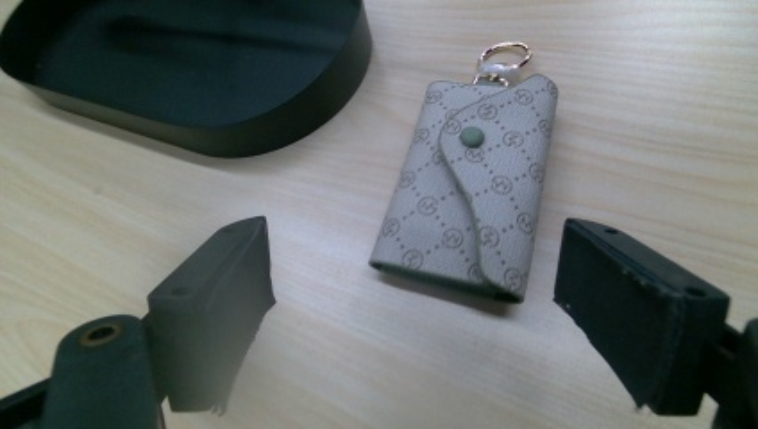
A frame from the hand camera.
Operator: how wide would u say the grey patterned key pouch is
Tell me briefly.
Robot: For the grey patterned key pouch, the width is 2.3 inches.
Operator: distance from camera to the grey patterned key pouch? Tell me briefly.
Robot: Looking through the camera, the grey patterned key pouch is about 6.3 inches away.
